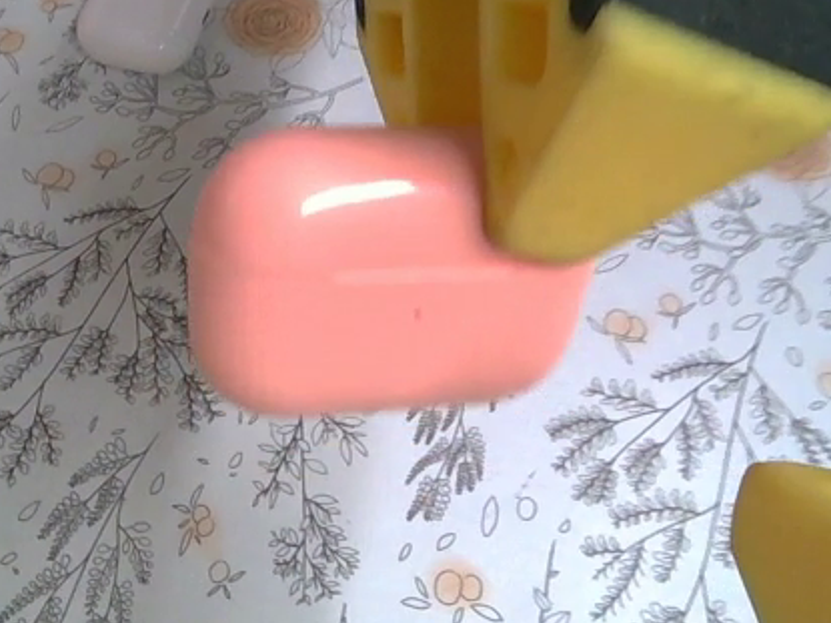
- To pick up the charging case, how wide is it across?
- About 44 millimeters
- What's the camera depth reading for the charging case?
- About 101 millimeters
